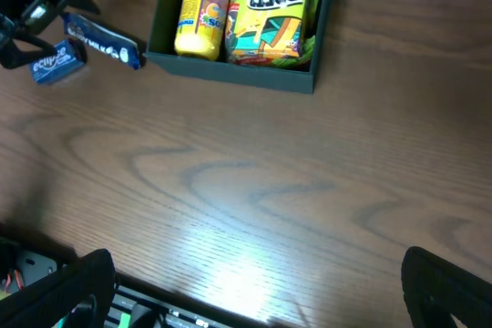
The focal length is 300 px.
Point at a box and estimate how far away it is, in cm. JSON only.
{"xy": [277, 78], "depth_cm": 34.8}
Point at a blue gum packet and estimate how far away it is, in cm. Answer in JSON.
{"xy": [105, 40], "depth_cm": 41.2}
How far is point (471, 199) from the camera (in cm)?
34.8
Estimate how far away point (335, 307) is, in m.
0.371
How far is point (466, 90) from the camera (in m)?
0.354
